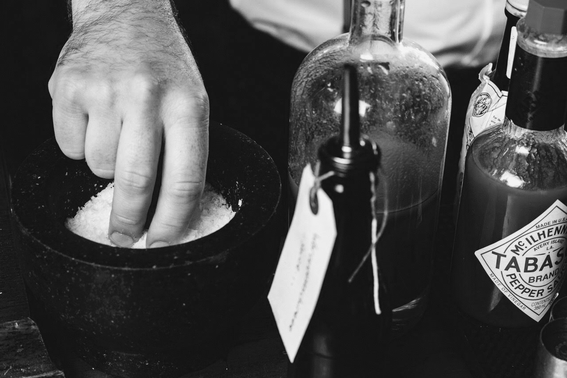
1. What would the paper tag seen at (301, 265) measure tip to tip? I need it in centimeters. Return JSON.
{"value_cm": 8.8}
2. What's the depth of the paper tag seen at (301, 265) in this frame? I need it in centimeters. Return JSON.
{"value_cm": 42.6}
